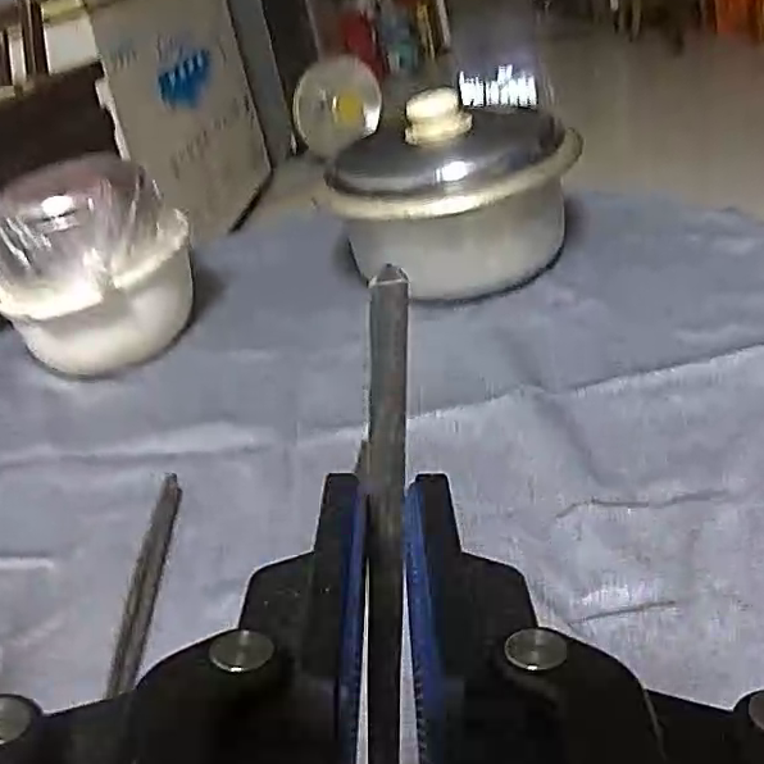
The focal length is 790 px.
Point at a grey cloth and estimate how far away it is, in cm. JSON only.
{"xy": [706, 459], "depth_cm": 39.5}
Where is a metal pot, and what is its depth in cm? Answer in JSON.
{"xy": [450, 192], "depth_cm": 55.3}
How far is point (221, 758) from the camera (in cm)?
6.6
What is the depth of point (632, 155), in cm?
246.4
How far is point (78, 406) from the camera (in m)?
0.580
